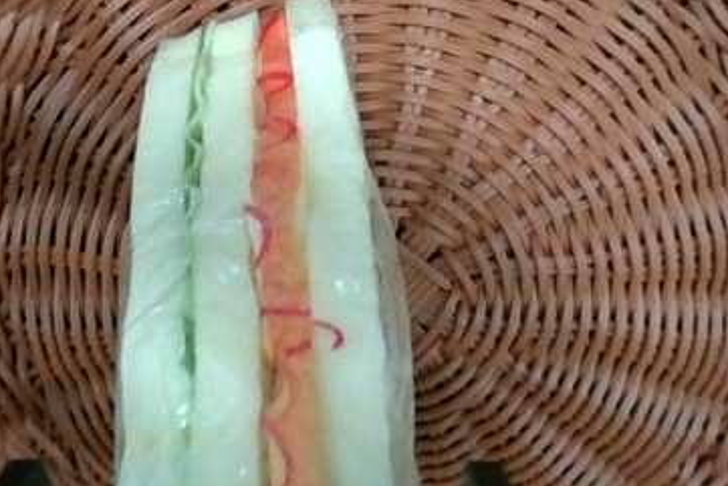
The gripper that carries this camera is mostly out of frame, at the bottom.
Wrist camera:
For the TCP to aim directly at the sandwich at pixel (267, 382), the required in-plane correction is 0 centimeters right and 3 centimeters up.
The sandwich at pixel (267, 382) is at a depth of 14 centimeters.
